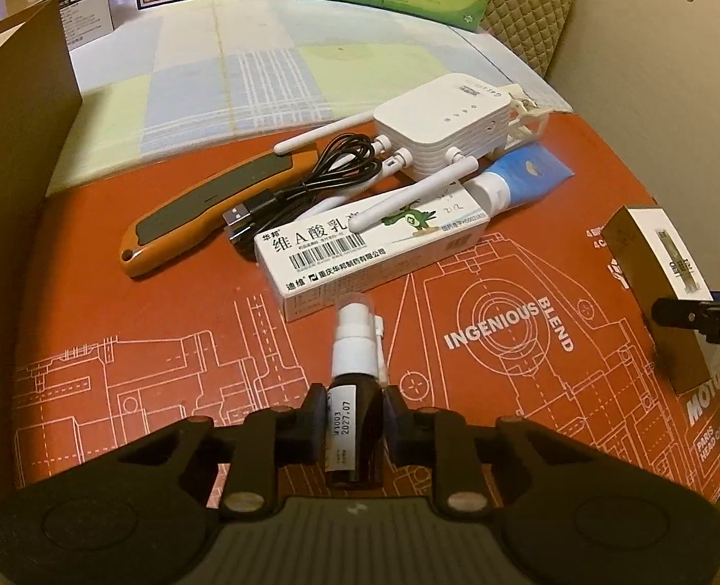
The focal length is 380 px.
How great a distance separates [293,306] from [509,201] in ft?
0.51

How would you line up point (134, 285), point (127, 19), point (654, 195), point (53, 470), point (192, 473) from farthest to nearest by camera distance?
point (654, 195) → point (127, 19) → point (134, 285) → point (53, 470) → point (192, 473)

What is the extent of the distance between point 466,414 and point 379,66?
0.32 meters

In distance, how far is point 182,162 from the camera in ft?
0.77

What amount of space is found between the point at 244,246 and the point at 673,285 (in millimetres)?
281

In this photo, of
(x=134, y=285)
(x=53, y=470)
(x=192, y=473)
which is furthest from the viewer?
(x=134, y=285)

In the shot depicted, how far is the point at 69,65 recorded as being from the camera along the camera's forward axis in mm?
213

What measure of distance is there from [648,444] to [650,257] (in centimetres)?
13.1

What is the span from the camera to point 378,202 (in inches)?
7.97

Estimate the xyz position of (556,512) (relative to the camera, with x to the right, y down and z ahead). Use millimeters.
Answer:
(34, 38, 52)

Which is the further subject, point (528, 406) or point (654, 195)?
point (654, 195)

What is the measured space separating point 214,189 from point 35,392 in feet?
0.52

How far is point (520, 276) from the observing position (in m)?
0.23

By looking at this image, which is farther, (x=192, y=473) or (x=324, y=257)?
(x=324, y=257)

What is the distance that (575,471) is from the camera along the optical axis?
0.204 feet

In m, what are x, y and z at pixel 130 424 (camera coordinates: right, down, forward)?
(-0.110, 0.063, 0.150)

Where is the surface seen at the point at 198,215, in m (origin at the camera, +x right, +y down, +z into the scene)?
(-0.088, -0.043, 0.193)

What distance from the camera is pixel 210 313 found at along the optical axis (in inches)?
7.30

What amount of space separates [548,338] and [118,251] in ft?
0.86

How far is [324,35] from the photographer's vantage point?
34.9cm

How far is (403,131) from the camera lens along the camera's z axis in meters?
0.21

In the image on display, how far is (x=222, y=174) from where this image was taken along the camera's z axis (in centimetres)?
21.1

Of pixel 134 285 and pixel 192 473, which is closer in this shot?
pixel 192 473
